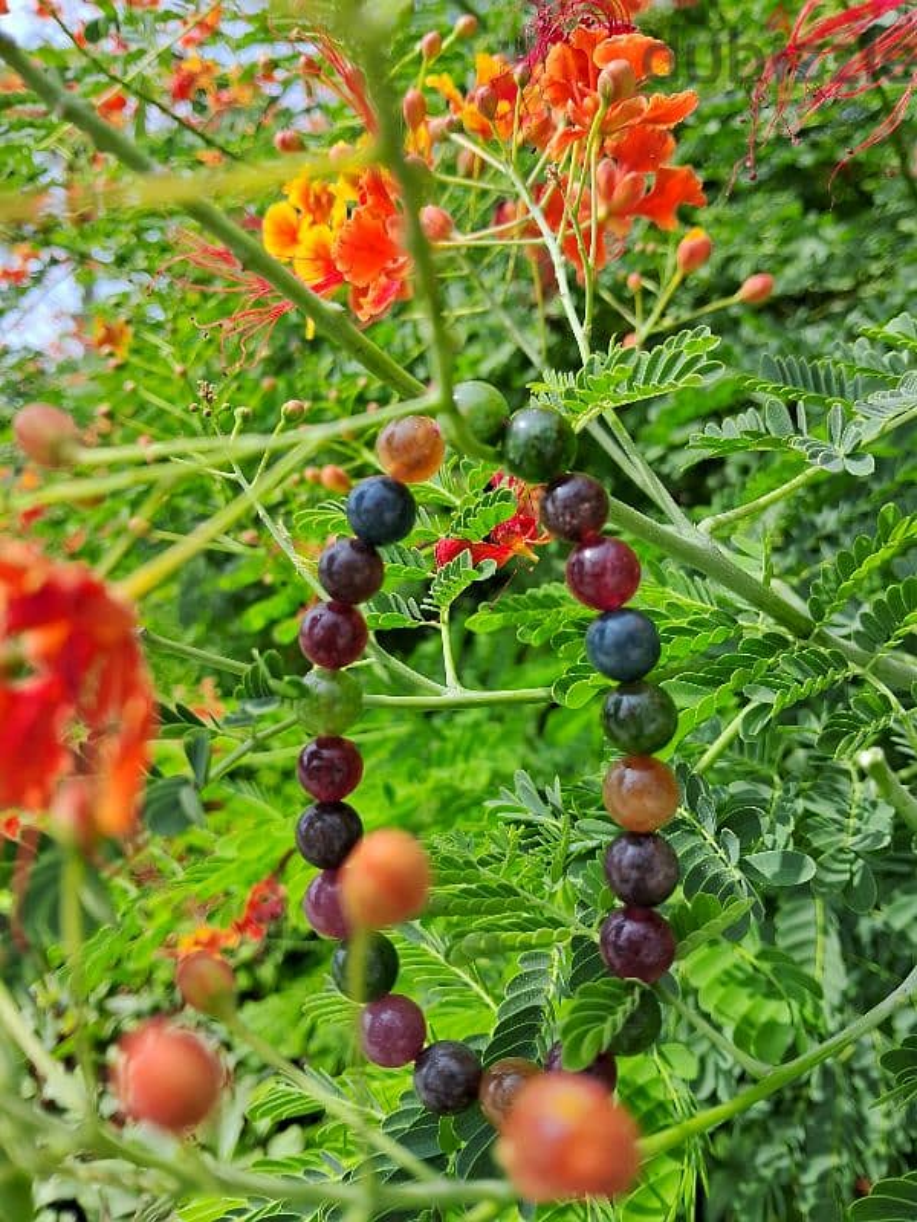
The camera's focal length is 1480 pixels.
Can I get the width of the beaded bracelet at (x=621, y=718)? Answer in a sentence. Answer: Edge to edge, the beaded bracelet at (x=621, y=718) spans 4.1 cm.
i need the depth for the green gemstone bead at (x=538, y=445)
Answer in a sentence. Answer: In this image, the depth of the green gemstone bead at (x=538, y=445) is roughly 16.1 cm.
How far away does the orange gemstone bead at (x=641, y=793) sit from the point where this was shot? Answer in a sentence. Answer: The z-distance from the camera to the orange gemstone bead at (x=641, y=793) is 16.3 cm.
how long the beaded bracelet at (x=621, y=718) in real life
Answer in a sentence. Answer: The maximum extent of the beaded bracelet at (x=621, y=718) is roughly 8.2 cm.
